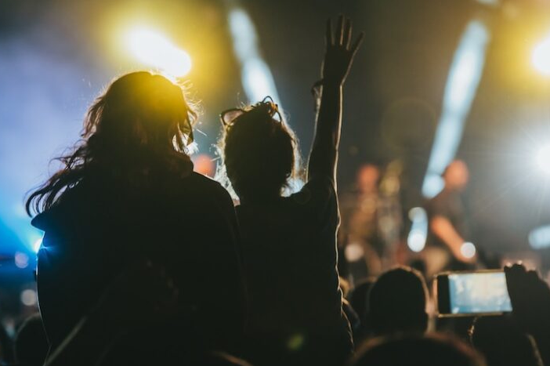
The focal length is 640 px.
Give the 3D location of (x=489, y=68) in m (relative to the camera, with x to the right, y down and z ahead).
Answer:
(4.98, -2.65, 15.35)

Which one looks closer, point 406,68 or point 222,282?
point 222,282

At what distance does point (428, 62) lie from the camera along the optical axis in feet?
50.0

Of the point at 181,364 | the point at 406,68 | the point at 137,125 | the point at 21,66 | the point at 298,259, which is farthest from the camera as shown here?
the point at 406,68

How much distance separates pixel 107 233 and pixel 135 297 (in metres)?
0.50

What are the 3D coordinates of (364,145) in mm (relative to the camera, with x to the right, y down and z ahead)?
(2517, -1053, 18316)

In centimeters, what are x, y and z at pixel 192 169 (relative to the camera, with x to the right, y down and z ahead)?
(-25, -4, 190)

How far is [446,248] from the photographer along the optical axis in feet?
26.9

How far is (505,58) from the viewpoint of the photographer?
559 inches

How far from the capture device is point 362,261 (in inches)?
349

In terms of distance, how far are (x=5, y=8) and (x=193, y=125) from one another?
9934mm

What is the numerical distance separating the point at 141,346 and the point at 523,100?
13.3 metres

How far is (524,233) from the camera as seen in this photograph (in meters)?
17.9

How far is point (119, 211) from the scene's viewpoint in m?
1.75

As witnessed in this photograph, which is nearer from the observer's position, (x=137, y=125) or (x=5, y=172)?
(x=137, y=125)

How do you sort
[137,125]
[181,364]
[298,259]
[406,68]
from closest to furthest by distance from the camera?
[181,364], [137,125], [298,259], [406,68]

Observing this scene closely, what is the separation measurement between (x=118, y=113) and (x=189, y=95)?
0.72 metres

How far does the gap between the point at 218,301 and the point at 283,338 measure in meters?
0.67

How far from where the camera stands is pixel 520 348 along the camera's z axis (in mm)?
1706

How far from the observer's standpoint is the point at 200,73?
14.5 metres

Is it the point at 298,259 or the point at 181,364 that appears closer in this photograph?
the point at 181,364

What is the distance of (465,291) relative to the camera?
263cm

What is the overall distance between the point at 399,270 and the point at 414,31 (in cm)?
1150
